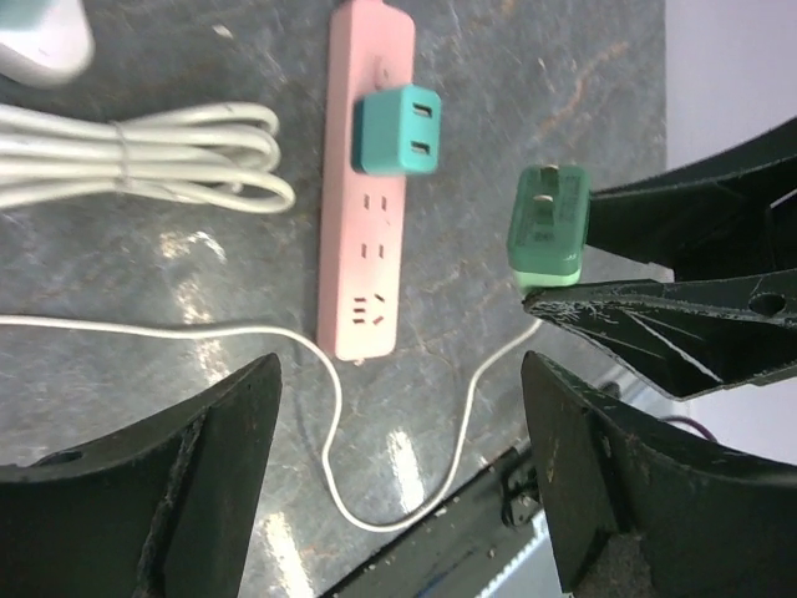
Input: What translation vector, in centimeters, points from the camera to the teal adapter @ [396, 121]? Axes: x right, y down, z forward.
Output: [-0.4, -8.6, 23.5]
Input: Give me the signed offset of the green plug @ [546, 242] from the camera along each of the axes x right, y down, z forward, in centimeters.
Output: [5.1, -2.1, 17.6]
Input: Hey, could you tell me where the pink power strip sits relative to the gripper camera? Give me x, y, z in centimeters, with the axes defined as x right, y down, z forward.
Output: [-1.9, -14.5, 26.5]
